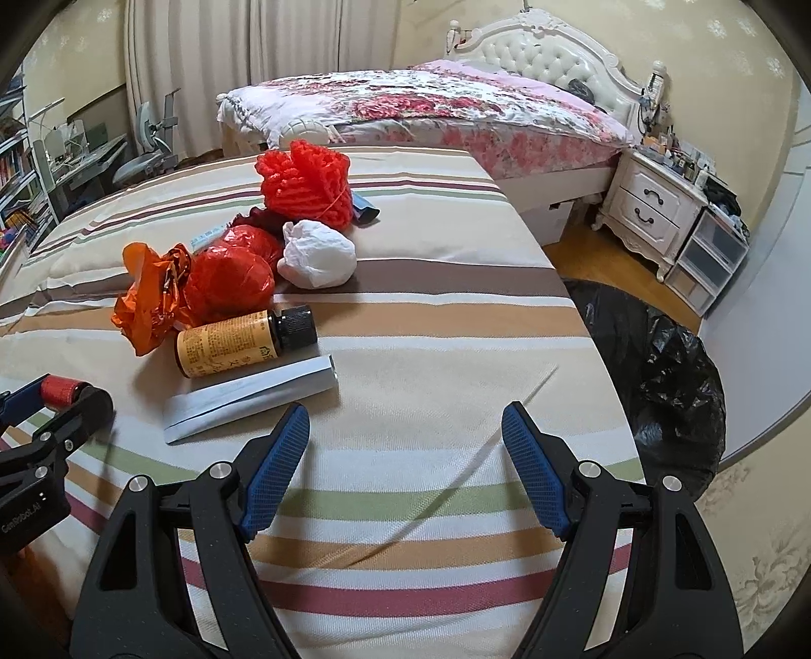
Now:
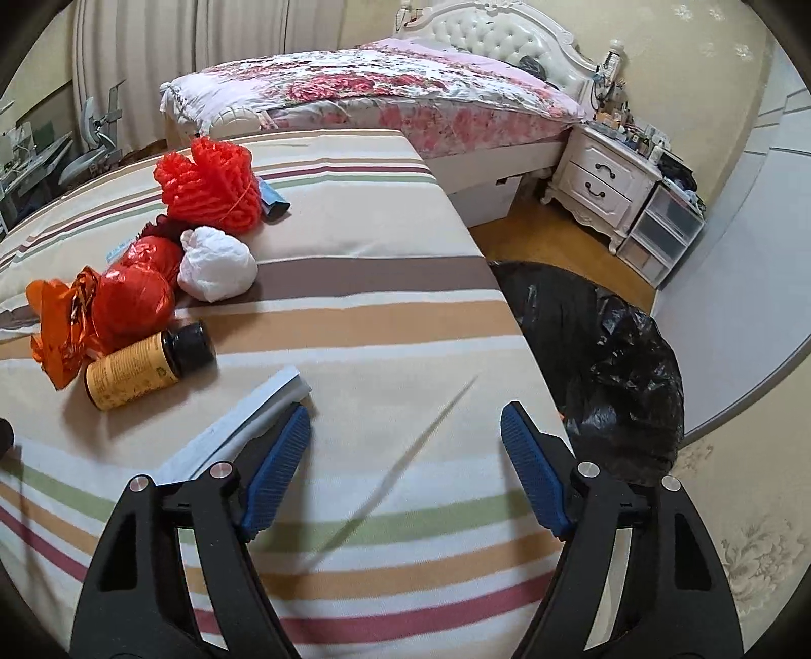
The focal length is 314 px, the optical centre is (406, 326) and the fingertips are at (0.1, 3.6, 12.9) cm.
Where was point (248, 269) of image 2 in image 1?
[352, 261]
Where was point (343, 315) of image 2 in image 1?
[437, 310]
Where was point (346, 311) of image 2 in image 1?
[440, 307]
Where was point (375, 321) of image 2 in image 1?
[467, 317]
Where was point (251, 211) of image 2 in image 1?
[345, 213]
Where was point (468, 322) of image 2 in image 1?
[545, 323]
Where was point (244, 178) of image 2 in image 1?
[341, 182]
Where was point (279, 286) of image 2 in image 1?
[375, 281]
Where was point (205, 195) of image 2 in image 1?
[306, 192]
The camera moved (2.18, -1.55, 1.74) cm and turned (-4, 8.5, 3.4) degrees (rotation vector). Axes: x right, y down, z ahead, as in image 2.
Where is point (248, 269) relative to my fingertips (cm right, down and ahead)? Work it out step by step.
In image 1: (352, 261)
Lens distortion: too large to triangulate
Depth ≈ 13.5 cm
Right of the camera ≈ -7.6 cm
Down from the camera ≈ -2.8 cm
From the fingertips = (right, down, depth) - fingertips = (-7.6, -2.8, 13.5) - (0.1, 3.6, 12.9) = (-7.7, -6.4, 0.6) cm
Is that point where the fingertips would close? no
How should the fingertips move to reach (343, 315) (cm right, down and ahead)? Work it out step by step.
In image 1: (437, 310)
Lens distortion: small
Corrected for the turn = (437, 310) rotated by (4, -8.5, -3.4) degrees = (389, 288)
Shift in x = 389 - 343 = 46 px
Pixels from centre = 389 - 406 = -17 px
Depth = (focal length × move right - pixels from centre × move ahead) / shift = (314 × 2.18 - (-17) × 1.74) / 46 = (684.52 - (-29.58)) / 46 = 714.1 / 46 = 15.5 cm
Right of the camera = (x - centre x) × depth / focal length = (343 - 406) × 15.5 / 314 = -3.1 cm
Down from the camera = (y - centre y) × depth / focal length = (315 - 326) × 15.5 / 314 = -0.5 cm
From the fingertips = (right, down, depth) - fingertips = (-3.1, -0.5, 15.5) - (0.1, 3.6, 12.9) = (-3.2, -4.1, 2.6) cm
Is that point where the fingertips would close? no
